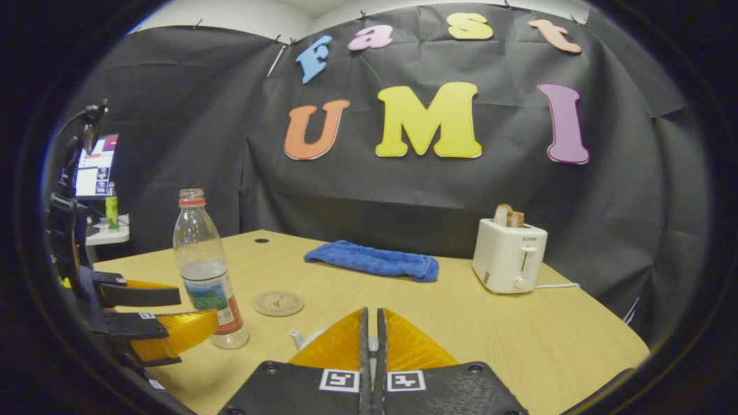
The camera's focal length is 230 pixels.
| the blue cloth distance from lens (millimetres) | 569 |
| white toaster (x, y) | (509, 256) |
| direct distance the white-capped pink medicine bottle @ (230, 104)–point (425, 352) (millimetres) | Not in frame. |
